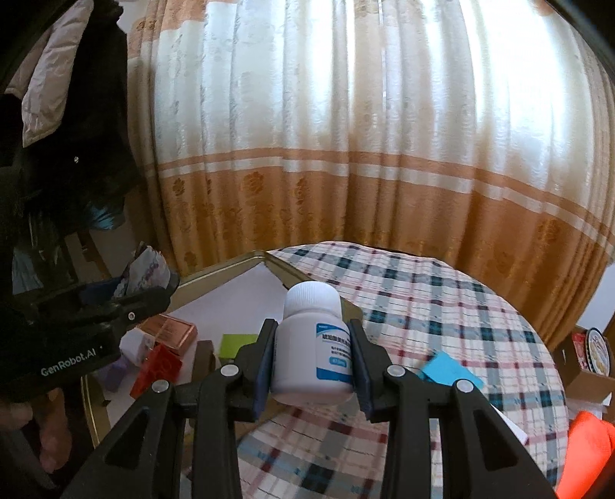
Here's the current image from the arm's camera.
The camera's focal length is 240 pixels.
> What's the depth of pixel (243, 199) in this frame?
724 millimetres, roughly.
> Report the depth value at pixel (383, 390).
Pixel (383, 390) sits about 68 millimetres away.
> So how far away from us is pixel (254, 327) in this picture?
Maybe 269 millimetres.
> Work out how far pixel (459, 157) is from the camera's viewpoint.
404 millimetres, roughly.
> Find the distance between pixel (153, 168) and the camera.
About 855 millimetres from the camera.
